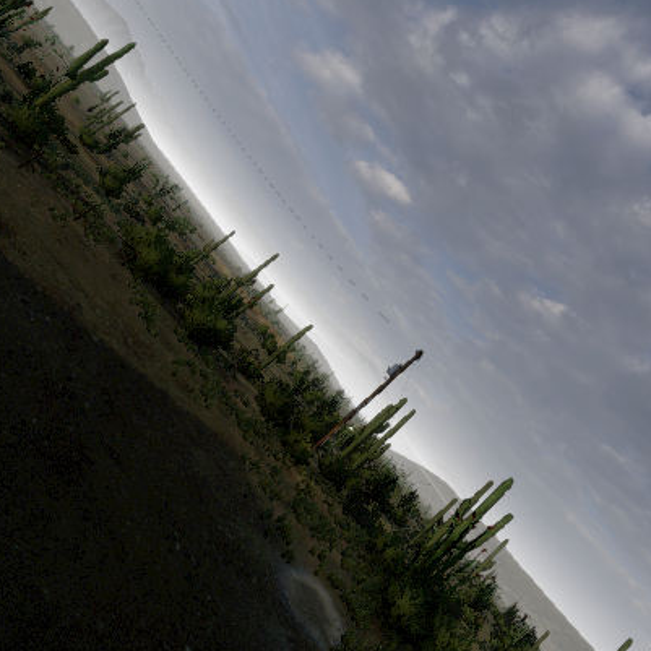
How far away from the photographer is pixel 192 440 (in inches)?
593

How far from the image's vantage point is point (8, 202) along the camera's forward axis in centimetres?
1484

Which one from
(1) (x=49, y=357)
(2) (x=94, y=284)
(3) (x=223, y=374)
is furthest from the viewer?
(3) (x=223, y=374)

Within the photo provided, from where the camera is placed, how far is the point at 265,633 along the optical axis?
1099 centimetres

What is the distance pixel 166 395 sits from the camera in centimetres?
1572

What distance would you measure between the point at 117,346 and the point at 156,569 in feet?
23.9

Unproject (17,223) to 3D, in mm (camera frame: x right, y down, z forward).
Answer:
(-7787, -2744, 13918)

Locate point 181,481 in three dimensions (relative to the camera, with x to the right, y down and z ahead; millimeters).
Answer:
(-3047, 3227, 12276)

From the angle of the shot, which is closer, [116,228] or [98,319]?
[98,319]

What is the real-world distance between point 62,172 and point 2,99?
4.77 m

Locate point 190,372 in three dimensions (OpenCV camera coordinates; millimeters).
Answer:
(-4911, 1544, 20473)

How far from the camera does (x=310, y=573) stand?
54.7ft

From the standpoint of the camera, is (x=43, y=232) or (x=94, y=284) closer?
(x=43, y=232)

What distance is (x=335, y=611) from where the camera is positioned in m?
16.3

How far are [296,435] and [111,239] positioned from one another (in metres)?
11.8

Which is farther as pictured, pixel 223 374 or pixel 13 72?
pixel 13 72

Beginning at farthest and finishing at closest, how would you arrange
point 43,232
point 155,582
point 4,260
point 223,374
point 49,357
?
point 223,374 → point 43,232 → point 4,260 → point 49,357 → point 155,582

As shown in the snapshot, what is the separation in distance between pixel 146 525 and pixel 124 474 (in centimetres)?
102

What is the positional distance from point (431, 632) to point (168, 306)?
17883 mm

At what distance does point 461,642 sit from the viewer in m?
22.1

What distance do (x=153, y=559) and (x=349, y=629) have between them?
9.63 meters

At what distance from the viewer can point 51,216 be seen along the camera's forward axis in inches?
698

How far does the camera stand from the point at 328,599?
16.5 m
